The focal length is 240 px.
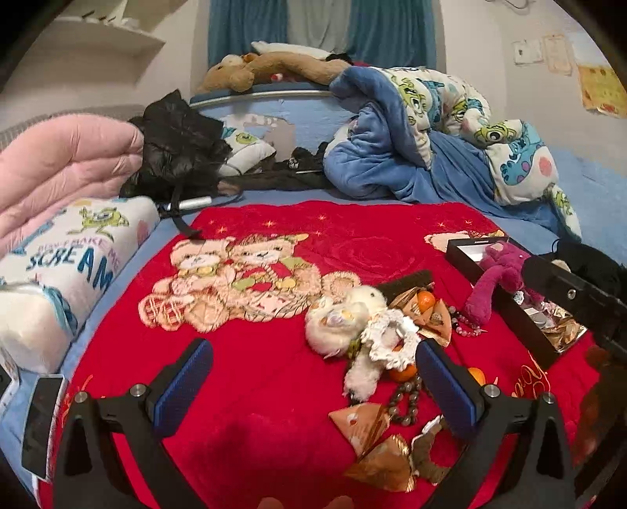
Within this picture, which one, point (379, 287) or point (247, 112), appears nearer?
point (379, 287)

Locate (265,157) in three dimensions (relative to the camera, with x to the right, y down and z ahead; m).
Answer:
(-0.245, -0.565, 1.114)

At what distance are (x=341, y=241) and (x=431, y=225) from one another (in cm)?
27.2

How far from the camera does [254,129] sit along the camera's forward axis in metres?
1.12

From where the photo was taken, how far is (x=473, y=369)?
7.48 inches

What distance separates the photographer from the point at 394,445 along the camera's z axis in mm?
146

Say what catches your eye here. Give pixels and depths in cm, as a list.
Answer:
- white plush toy (345, 317): 21.6 cm
- red blanket (255, 391): 20.7 cm
- blue monster-print duvet (450, 137): 78.9 cm

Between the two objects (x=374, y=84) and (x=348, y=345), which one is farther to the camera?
(x=374, y=84)

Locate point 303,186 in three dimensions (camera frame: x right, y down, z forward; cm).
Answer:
(-4.4, -32.7, 92.9)

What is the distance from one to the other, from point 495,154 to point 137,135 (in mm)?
1499

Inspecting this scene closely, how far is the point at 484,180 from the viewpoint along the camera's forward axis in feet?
2.45

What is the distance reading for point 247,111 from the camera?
1.06m

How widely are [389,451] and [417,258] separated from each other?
37.4 centimetres

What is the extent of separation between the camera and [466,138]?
2.760ft

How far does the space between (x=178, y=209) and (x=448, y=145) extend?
1.05 meters

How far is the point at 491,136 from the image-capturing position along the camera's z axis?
0.71 metres

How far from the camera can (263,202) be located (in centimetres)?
78.0

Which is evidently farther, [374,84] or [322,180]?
[322,180]
